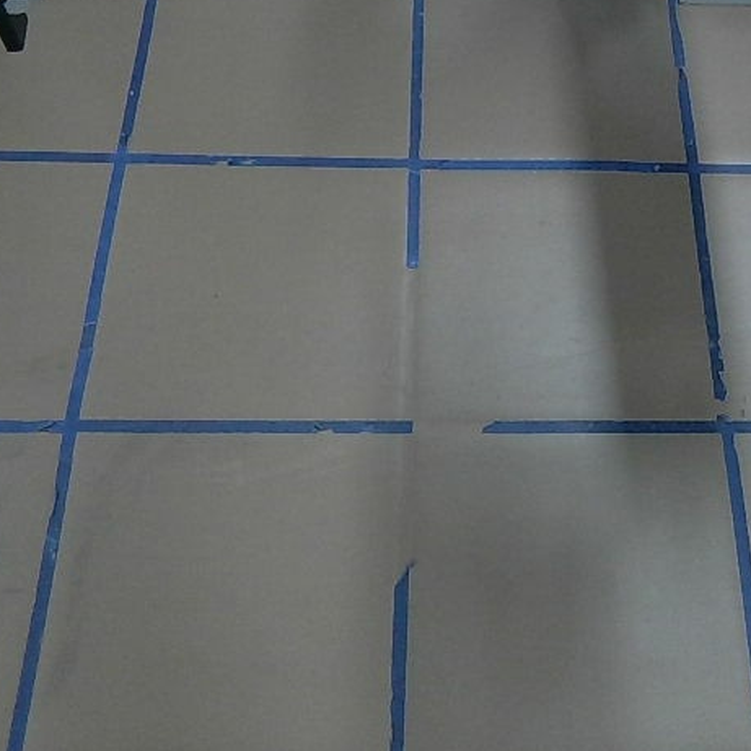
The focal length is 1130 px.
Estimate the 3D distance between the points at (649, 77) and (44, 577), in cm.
64.1
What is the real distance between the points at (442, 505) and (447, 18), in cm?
46.0
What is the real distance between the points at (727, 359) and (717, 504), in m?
0.121
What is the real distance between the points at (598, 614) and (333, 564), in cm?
18.9
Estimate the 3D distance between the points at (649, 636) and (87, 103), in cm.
64.0
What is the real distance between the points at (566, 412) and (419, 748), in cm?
25.8
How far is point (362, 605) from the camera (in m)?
0.787
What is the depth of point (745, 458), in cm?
85.4
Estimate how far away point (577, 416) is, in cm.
86.0
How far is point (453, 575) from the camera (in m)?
0.799
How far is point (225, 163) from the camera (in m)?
0.958
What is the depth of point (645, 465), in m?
0.845
